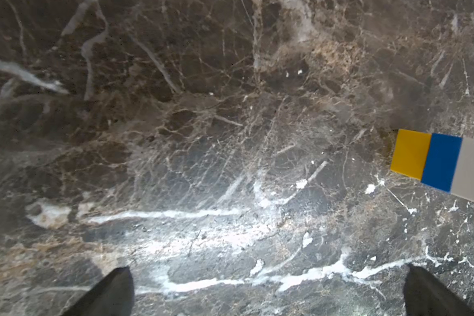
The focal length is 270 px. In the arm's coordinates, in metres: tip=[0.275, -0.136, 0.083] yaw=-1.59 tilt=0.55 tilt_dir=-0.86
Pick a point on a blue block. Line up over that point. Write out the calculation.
Blue block: pixel (446, 144)
Spot straight below the gripper: (216, 206)
Error right in the picture ~ 0.132 m
Error up in the picture ~ 0.033 m
Picture right, in the arm's axes = (cos(yaw), sin(yaw)) = (cos(-1.59), sin(-1.59)) = (-0.019, -1.000)
Picture up, in the arm's axes = (-sin(yaw), cos(yaw)) = (1.000, -0.019)
Move = error right * picture right + error up * picture up = 0.132 * (-0.019, -1.000) + 0.033 * (1.000, -0.019) = (0.030, -0.133) m
New position = tip + move = (0.275, -0.136) + (0.030, -0.133) = (0.305, -0.269) m
Length of the move = sqrt(0.030**2 + (-0.133)**2) = 0.136 m
Lined up already (within 0.02 m)? 0.136 >= 0.02, so no
